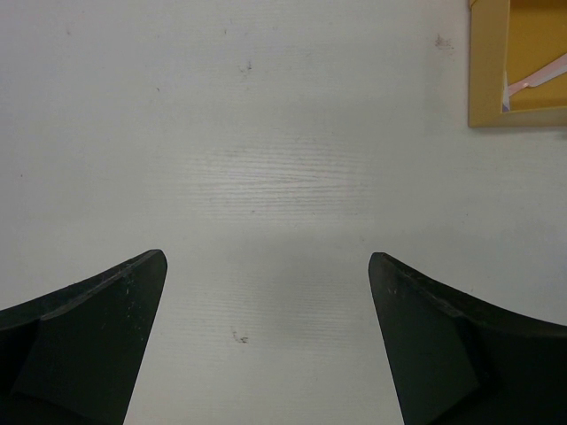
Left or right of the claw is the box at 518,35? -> right
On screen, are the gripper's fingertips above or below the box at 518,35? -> below
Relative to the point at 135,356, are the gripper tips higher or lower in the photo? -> higher
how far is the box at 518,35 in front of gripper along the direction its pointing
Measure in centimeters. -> 26.9
